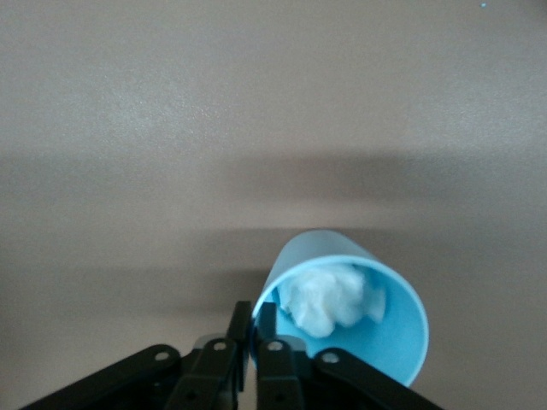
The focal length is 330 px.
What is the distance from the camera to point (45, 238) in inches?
8.56

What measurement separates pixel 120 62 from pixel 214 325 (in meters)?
0.179

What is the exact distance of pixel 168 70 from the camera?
19.9cm

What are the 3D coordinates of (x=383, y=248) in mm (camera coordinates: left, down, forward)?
(-72, 27, 221)

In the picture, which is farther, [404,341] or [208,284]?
[208,284]

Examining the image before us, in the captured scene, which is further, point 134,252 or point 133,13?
point 134,252

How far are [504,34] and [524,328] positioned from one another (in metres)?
0.196

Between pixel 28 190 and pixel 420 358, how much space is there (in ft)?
0.806

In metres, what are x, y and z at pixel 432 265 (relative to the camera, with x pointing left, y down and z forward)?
(-0.106, 0.038, 0.223)

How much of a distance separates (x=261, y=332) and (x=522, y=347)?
0.704ft

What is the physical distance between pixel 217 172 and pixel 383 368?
143mm

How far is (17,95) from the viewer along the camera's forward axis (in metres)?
0.201

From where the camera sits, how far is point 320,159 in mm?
210

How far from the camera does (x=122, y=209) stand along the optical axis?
0.214 metres

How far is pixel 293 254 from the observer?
6.93 inches

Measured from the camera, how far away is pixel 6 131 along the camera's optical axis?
0.671 feet

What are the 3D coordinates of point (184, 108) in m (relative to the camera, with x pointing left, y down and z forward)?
(0.057, -0.062, 0.203)

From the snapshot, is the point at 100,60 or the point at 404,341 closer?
the point at 404,341

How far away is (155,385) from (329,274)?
112 millimetres

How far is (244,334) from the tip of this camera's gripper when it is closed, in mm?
32

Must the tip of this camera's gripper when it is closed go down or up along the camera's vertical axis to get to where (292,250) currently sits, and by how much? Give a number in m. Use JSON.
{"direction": "up", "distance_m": 0.039}

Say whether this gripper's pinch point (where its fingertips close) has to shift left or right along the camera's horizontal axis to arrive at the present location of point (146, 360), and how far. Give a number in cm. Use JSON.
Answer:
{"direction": "left", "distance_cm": 3.3}

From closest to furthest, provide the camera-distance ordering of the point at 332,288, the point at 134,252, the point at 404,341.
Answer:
the point at 404,341
the point at 332,288
the point at 134,252

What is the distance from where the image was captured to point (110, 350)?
0.765ft

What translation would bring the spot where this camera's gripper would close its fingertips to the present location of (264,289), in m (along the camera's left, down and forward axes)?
(-0.005, -0.024, -0.008)

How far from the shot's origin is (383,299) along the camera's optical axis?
182 mm

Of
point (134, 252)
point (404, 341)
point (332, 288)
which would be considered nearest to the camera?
point (404, 341)
